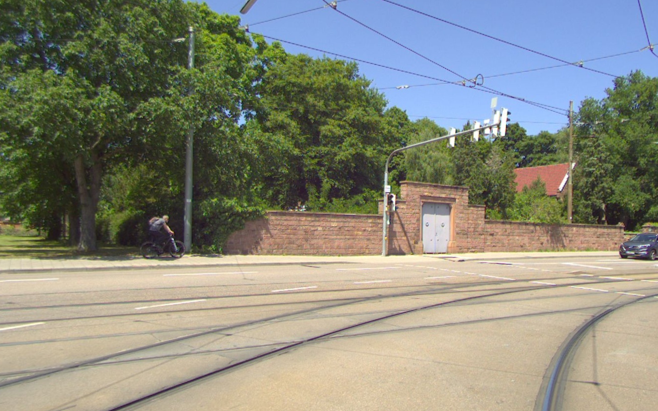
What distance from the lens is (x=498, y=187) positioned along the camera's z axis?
2186 inches

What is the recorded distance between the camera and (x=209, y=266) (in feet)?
59.1

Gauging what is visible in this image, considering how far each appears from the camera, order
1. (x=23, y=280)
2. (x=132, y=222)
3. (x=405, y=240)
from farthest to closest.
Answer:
1. (x=132, y=222)
2. (x=405, y=240)
3. (x=23, y=280)

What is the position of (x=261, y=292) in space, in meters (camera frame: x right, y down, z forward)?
(-1.57, 1.94, 11.23)

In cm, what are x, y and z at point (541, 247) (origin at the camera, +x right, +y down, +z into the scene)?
(1465, 282, 3343)

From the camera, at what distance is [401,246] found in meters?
26.8

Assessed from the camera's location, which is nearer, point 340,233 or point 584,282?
point 584,282

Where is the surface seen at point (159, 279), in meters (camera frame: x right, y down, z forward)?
(-4.56, 1.91, 13.00)

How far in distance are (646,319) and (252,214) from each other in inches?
651

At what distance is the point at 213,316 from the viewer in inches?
322

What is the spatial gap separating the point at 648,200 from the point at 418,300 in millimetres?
59449

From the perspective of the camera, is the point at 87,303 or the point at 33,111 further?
the point at 33,111

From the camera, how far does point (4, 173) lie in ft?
78.3

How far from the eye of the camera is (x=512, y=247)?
104 ft

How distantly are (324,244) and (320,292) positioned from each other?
12897 mm

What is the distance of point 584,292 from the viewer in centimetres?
1222

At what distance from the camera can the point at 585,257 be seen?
27337mm

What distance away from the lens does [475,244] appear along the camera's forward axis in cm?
2992

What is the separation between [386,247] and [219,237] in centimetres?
935

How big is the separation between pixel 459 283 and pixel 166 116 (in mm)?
12945

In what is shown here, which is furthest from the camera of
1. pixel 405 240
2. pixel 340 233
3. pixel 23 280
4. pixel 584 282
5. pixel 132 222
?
pixel 132 222

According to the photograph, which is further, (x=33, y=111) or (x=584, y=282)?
(x=33, y=111)

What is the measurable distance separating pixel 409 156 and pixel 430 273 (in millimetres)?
48679
